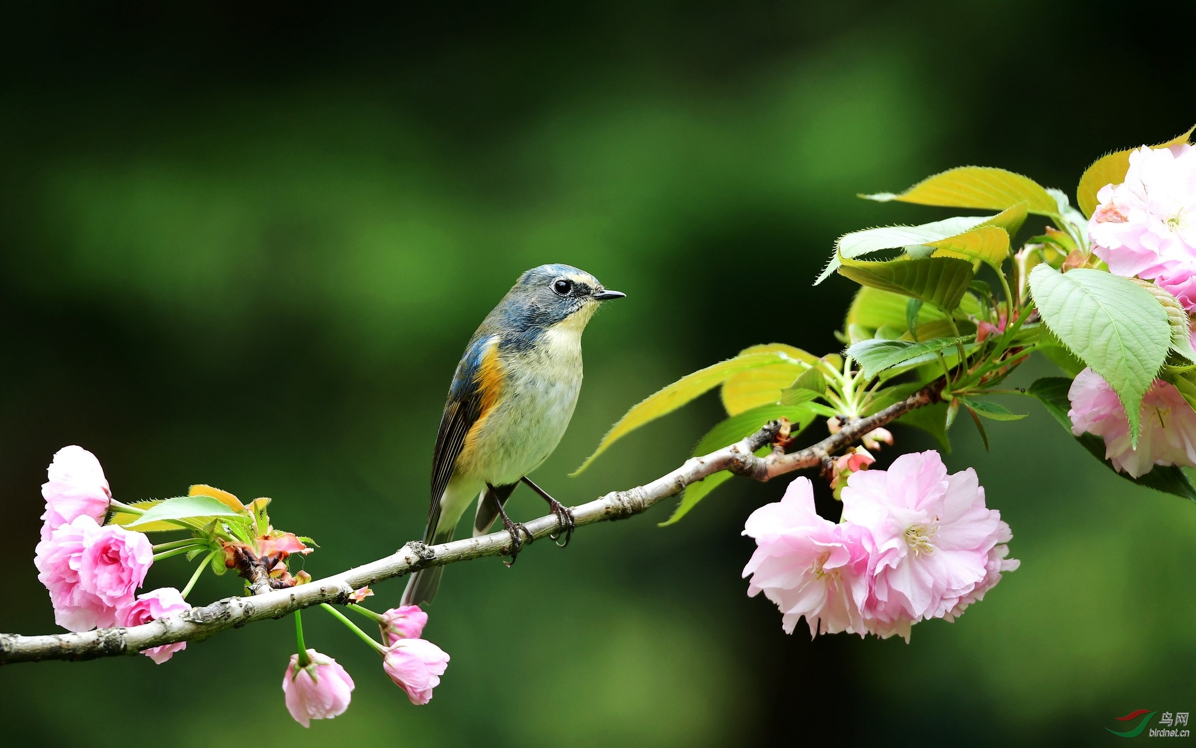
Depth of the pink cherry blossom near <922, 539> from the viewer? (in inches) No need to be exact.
14 inches.

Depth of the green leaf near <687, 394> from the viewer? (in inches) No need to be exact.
16 inches.

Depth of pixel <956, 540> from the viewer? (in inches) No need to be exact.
14 inches.

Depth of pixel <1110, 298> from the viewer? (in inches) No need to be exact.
14 inches.

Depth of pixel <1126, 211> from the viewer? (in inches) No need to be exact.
14 inches.

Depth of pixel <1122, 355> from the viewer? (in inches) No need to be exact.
13 inches.

